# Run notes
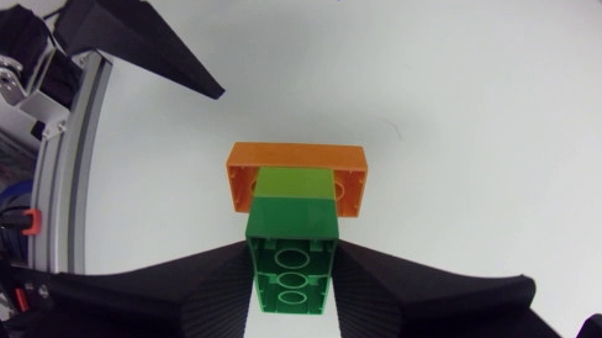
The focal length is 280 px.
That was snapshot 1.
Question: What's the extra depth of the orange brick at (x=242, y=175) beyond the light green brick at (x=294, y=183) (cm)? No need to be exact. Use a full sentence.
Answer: The orange brick at (x=242, y=175) is more remote from the camera than the light green brick at (x=294, y=183) by 2 cm.

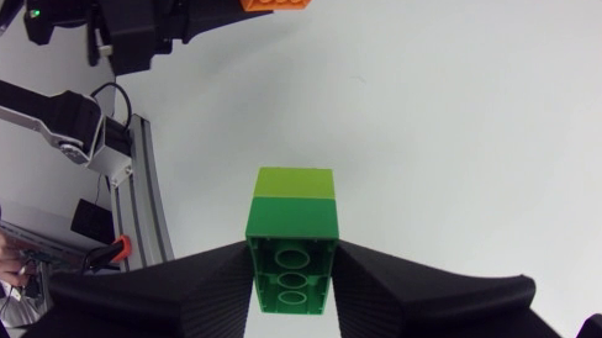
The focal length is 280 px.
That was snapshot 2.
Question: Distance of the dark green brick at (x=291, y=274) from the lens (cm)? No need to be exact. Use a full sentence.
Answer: From where the picture was taken, the dark green brick at (x=291, y=274) is about 12 cm away.

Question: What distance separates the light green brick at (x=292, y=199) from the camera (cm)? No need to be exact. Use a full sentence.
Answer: The distance from the camera to the light green brick at (x=292, y=199) is 11 cm.

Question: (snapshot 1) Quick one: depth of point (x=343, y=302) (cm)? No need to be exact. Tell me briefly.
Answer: The depth at point (x=343, y=302) is 9 cm.

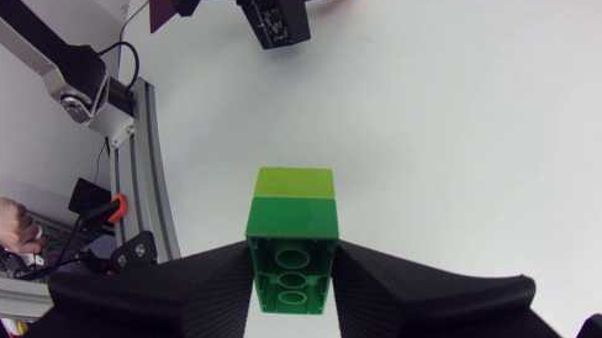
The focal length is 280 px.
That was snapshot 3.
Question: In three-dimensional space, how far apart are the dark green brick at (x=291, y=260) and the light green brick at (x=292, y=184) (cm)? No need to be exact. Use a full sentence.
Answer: A string stretched from the dark green brick at (x=291, y=260) to the light green brick at (x=292, y=184) would measure 3 cm.

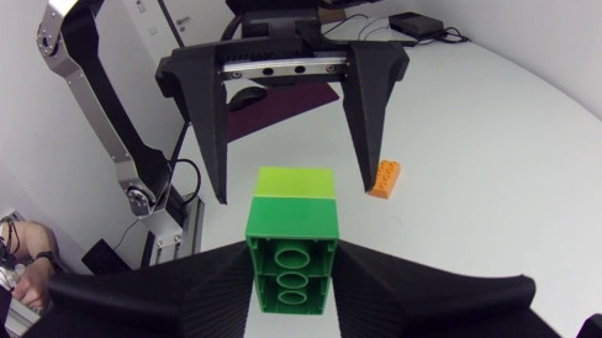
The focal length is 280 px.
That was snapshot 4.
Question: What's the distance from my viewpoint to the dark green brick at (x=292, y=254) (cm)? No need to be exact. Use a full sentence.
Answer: From the lens, the dark green brick at (x=292, y=254) is about 11 cm away.

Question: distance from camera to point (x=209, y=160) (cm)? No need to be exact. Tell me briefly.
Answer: Point (x=209, y=160) is at a depth of 13 cm.

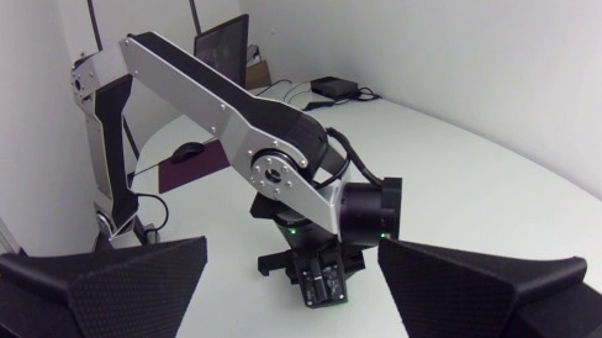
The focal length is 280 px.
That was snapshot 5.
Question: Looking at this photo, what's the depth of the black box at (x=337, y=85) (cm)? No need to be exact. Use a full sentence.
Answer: In this image, the depth of the black box at (x=337, y=85) is roughly 115 cm.

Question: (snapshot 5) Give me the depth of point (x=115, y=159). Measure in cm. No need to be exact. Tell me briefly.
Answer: The distance from the camera to point (x=115, y=159) is 38 cm.

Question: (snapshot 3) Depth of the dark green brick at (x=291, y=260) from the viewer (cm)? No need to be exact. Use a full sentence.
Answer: Seen from the camera, the dark green brick at (x=291, y=260) lies at a depth of 11 cm.

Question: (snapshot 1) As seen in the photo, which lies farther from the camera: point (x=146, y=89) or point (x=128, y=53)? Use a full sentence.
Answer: Out of point (x=146, y=89) and point (x=128, y=53), the one further from the camera is point (x=146, y=89).

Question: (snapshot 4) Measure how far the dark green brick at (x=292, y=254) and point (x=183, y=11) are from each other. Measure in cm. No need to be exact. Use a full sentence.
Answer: The estimated distance from point (x=183, y=11) to the dark green brick at (x=292, y=254) is 283 cm.

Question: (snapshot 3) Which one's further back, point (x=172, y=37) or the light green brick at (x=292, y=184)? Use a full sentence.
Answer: Between point (x=172, y=37) and the light green brick at (x=292, y=184), the greater distance from the camera belongs to point (x=172, y=37).

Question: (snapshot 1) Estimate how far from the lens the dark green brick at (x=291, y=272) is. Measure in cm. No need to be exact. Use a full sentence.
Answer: The camera is separated from the dark green brick at (x=291, y=272) by 10 cm.

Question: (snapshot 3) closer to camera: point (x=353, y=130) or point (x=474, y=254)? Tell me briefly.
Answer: Depth-wise, of point (x=353, y=130) and point (x=474, y=254), the nearer is point (x=474, y=254).

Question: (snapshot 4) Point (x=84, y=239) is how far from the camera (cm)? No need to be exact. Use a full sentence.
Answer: As far as I can tell, point (x=84, y=239) is 115 cm from the camera.

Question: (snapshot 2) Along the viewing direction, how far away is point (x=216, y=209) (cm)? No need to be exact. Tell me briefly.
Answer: The depth of point (x=216, y=209) is 33 cm.

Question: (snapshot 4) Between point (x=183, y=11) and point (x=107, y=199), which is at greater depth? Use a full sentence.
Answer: Of the two, point (x=183, y=11) and point (x=107, y=199), the farther is point (x=183, y=11).

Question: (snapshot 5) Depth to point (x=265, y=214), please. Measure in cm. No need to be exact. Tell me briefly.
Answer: Point (x=265, y=214) sits 26 cm from the camera.

